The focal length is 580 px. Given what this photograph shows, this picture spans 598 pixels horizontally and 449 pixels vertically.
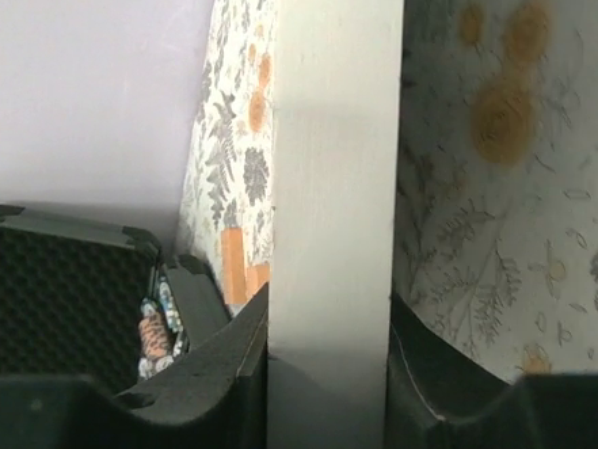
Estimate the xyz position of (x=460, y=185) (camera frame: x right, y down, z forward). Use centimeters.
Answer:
(8.6, -2.1, 30.4)

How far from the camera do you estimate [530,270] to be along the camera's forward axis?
0.862 ft

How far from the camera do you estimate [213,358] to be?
0.301 ft

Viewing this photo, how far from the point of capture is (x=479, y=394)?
0.074m

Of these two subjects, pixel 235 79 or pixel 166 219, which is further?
pixel 166 219

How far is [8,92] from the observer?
25.31 inches

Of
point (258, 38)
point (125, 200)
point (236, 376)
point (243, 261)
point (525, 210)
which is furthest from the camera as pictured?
point (125, 200)

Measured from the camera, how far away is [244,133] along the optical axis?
58.5 centimetres

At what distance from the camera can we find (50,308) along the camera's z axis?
733 millimetres

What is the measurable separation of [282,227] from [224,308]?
1.780 ft

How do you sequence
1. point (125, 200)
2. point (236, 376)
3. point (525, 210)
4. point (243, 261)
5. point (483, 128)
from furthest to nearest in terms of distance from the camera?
1. point (125, 200)
2. point (243, 261)
3. point (483, 128)
4. point (525, 210)
5. point (236, 376)

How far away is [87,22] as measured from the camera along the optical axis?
2.069 ft

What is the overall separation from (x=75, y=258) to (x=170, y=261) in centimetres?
11.4

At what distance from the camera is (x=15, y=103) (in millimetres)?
651

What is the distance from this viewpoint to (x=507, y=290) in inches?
10.87

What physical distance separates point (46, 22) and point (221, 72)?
184mm

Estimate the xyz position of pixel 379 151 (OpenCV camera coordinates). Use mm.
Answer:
(14, -12, 98)

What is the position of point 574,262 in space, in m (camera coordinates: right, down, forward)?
(0.118, 0.016, 0.241)

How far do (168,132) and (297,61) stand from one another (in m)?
0.665

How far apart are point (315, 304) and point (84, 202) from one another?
2.308 ft

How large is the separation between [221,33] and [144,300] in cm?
33.3

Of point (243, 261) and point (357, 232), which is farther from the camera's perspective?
point (243, 261)

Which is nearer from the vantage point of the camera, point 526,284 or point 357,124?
point 357,124
